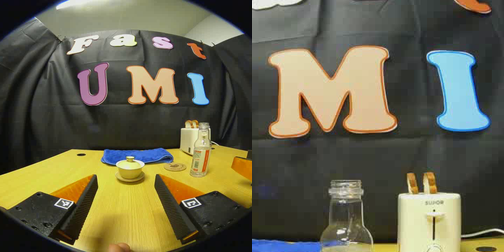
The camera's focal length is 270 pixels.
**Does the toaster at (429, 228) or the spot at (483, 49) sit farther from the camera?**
The spot at (483, 49).

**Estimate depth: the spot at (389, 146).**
738 mm.

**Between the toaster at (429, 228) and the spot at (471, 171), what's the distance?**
320 mm.

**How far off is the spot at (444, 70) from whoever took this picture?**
807 mm.

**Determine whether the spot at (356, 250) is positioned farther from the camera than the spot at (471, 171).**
No.

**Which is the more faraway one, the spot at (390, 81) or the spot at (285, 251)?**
The spot at (390, 81).

